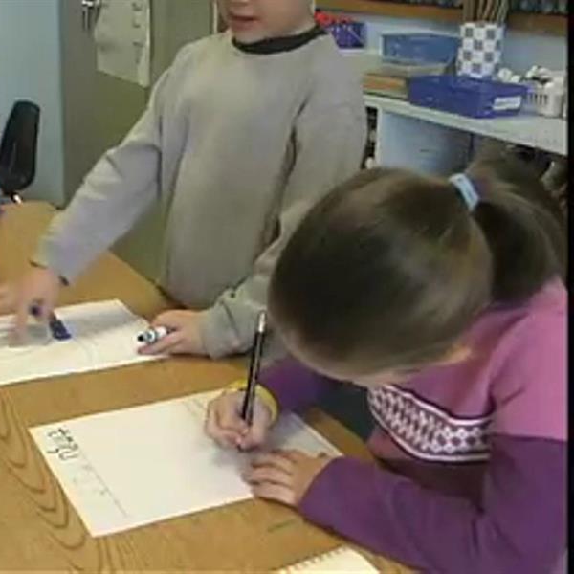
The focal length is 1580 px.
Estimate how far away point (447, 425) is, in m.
1.48
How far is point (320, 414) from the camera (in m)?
1.64
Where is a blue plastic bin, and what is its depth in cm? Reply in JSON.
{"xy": [467, 96], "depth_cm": 250.7}
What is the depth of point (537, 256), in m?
1.43
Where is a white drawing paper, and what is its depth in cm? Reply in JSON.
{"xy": [153, 463], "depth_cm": 154.9}
